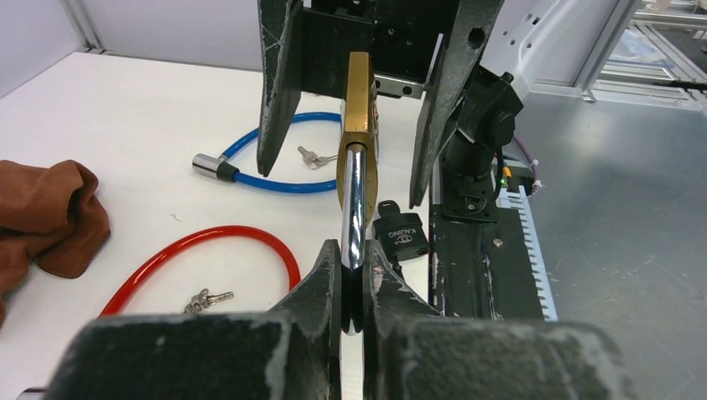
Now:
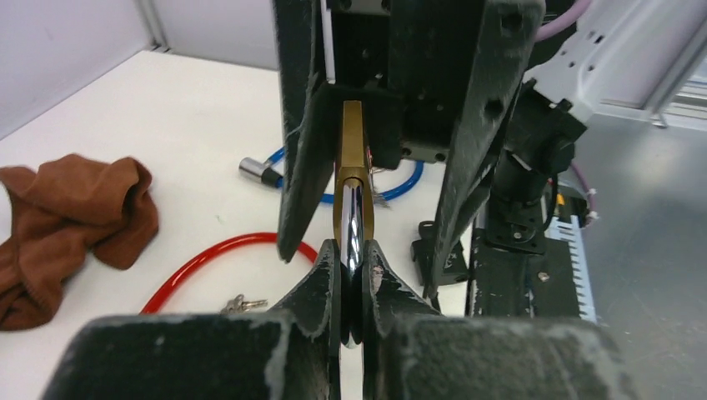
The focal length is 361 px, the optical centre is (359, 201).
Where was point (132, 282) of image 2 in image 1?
[85, 288]
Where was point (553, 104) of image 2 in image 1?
[496, 76]
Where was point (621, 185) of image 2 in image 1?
[560, 155]
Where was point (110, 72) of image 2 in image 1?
[39, 76]
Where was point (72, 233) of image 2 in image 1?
[12, 245]
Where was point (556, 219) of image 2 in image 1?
[505, 190]
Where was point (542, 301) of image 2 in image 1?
[498, 265]
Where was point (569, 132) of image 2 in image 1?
[508, 105]
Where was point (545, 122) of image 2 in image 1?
[488, 94]
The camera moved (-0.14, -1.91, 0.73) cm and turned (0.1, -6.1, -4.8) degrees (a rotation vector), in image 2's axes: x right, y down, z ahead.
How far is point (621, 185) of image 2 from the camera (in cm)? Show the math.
In image 1: (560, 155)
Lens distortion: small
Corrected for the turn = (560, 155) rotated by (-0.1, 6.1, 4.8) degrees = (617, 172)
Disparity in y = 172 - 185 = -13 px
Pixels from centre = 172 - 201 = -29 px
Depth = (focal length * move down - pixels from centre * move ahead) / disparity = (361 * (-1.91) - (-29) * 0.73) / (-13) = (-689.51 - (-21.17)) / (-13) = -668.34 / (-13) = 51.4 cm
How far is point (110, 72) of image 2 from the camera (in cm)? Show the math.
In image 1: (39, 76)
Lens distortion: small
Corrected for the turn = (39, 76) rotated by (-0.1, 6.1, 4.8) degrees = (112, 64)
Disparity in y = 64 - 72 = -8 px, too small to triangulate
Depth ≈ 68.4 cm
